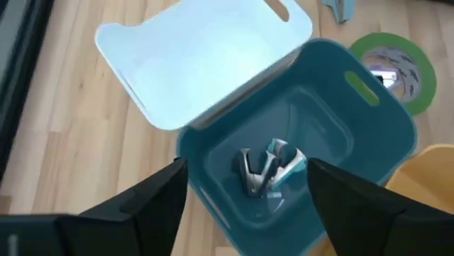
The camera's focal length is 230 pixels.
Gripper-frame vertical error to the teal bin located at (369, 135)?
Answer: For the arm to point straight at the teal bin located at (369, 135), its up/down shift in the end effector's frame is 39 mm down.
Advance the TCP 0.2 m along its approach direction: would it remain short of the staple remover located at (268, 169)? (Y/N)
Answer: N
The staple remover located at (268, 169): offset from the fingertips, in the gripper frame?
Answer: The hand-frame displacement from the fingertips to the staple remover located at (268, 169) is 32 mm right, 70 mm down and 124 mm forward.
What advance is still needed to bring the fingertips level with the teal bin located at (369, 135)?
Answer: 146 mm forward.
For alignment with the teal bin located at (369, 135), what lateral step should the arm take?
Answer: 149 mm right, roughly.
